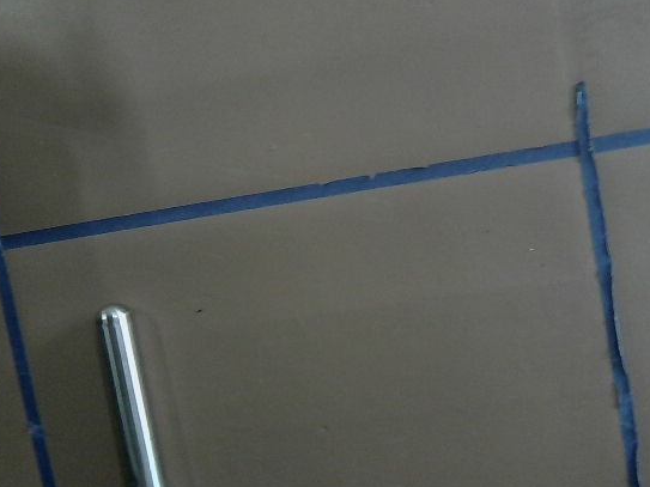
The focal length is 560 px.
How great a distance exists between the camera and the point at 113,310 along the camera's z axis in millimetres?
372

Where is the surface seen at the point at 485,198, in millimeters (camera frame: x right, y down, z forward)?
(102, -29, 352)

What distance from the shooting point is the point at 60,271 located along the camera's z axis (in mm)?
392

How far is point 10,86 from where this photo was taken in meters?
0.387

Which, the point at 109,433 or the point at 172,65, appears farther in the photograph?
the point at 109,433

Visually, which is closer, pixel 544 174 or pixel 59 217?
pixel 544 174

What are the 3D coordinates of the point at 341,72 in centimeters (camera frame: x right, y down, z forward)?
(1.1, -11.0, 35.8)

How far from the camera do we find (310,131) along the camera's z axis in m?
0.363

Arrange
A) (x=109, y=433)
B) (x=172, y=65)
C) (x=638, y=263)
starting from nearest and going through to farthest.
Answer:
(x=638, y=263), (x=172, y=65), (x=109, y=433)

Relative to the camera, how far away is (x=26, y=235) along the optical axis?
393 mm

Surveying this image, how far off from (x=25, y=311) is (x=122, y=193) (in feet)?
0.363

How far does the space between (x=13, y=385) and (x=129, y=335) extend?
0.346ft

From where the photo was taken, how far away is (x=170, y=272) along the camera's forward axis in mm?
382

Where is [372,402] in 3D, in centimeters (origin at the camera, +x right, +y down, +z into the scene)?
(3.2, 10.6, 37.1)

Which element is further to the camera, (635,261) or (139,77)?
(139,77)

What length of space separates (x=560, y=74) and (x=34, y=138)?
1.146ft

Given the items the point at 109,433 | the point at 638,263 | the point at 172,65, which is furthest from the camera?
the point at 109,433

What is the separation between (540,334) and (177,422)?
25.2 cm

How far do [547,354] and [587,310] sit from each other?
38mm

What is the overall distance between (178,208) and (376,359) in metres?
0.166

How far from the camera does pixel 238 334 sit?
0.379 metres

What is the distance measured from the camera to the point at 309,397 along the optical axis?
0.376m

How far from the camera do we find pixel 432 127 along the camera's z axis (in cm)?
35.3
